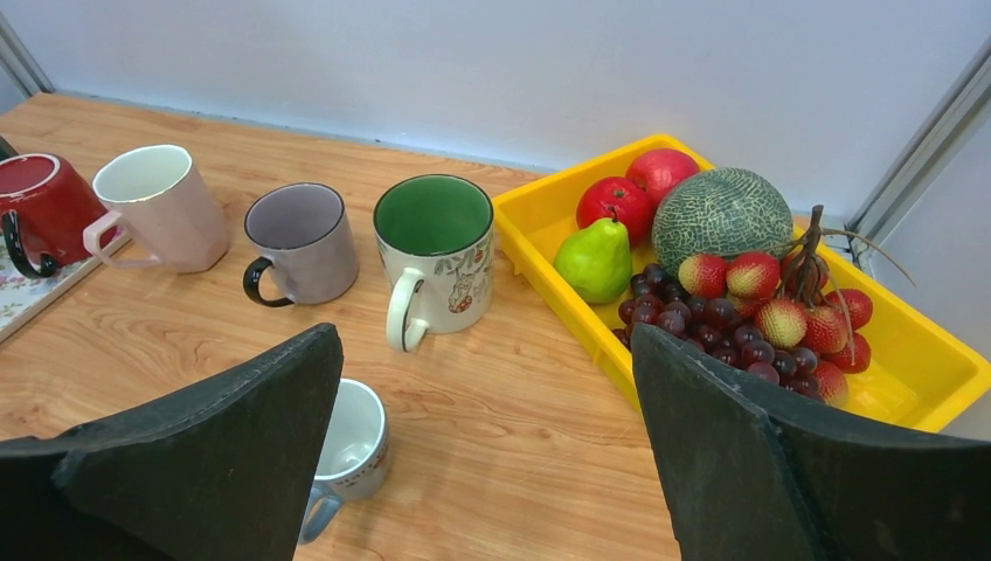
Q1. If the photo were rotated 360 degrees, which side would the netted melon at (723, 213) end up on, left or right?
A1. Right

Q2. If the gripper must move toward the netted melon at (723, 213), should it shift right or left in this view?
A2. Right

